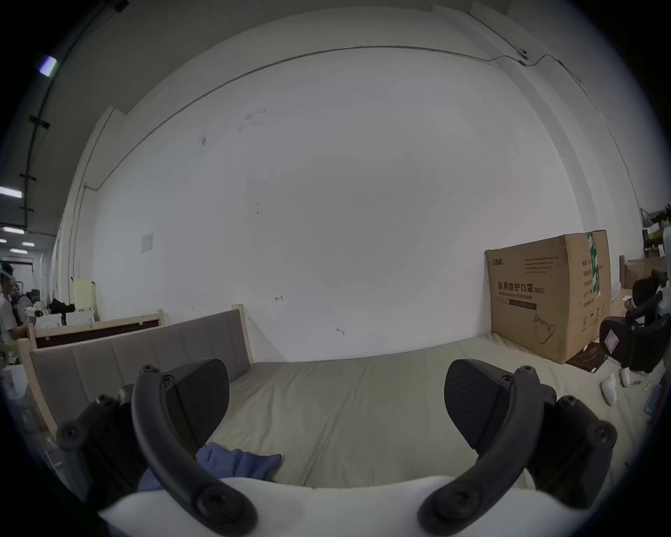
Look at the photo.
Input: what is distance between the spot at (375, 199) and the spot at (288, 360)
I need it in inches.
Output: ~42.3 in
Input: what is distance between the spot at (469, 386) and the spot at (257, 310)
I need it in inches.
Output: ~47.5 in
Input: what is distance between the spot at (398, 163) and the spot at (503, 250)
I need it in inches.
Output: ~31.0 in
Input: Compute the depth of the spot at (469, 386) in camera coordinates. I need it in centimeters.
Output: ~6.2 cm
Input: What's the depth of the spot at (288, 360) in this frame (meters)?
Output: ~1.093 m
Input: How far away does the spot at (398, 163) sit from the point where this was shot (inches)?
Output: ~41.8 in
